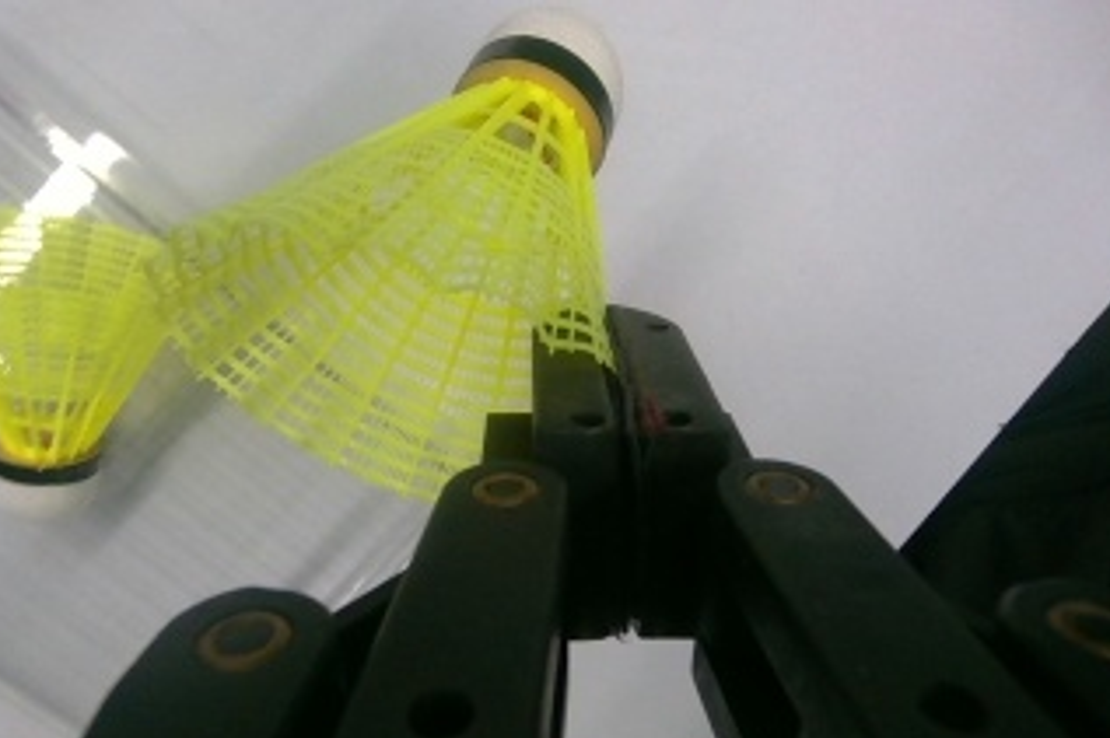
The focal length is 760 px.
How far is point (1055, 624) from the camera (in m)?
0.061
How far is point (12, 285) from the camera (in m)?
0.189
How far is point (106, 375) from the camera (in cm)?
19.7
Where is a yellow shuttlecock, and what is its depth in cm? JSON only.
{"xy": [33, 281], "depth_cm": 19.2}
